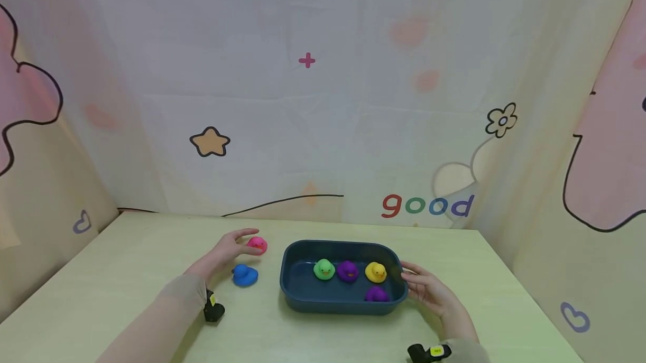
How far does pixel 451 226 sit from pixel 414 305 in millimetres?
334

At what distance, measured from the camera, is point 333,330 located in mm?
487

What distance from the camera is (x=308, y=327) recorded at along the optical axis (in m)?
0.490

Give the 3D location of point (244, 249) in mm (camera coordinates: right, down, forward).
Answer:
(-169, 163, 587)

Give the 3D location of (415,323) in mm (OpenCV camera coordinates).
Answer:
(175, 299, 509)

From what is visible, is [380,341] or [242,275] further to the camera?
[242,275]

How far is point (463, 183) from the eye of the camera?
0.726m

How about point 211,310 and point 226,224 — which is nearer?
point 211,310

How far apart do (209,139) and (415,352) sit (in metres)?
0.625

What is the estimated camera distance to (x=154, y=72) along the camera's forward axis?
0.583m

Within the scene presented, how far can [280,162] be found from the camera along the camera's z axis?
0.695 meters

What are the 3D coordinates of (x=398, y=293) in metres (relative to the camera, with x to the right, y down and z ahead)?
(0.161, 0.265, 0.571)

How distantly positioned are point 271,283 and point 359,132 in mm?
435

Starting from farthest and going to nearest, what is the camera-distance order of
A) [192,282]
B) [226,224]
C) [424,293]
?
[226,224]
[424,293]
[192,282]

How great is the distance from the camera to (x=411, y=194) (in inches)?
29.23

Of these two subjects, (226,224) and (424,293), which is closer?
(424,293)

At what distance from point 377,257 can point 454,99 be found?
44.7cm

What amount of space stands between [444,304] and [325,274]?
0.763 ft

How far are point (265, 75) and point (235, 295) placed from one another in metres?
0.518

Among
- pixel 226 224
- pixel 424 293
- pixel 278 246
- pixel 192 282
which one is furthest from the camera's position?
pixel 226 224

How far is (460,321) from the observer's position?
1.489ft

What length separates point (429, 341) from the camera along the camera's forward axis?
475 millimetres

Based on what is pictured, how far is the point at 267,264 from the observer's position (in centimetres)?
61.8
